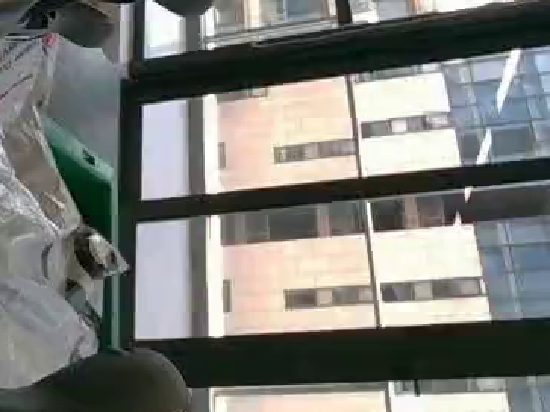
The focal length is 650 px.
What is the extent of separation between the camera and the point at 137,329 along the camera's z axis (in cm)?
134.2

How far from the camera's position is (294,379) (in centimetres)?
125.7

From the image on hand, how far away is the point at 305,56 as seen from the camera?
55.97 inches

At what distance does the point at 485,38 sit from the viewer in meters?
1.352

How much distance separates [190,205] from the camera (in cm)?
140.8

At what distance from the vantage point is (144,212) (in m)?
1.407

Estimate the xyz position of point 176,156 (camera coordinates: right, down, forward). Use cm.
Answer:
(-22.7, -11.2, 146.0)

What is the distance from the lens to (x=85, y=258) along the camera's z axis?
0.303m

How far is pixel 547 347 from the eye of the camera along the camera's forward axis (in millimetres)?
1194

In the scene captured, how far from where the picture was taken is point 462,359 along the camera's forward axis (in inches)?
47.77
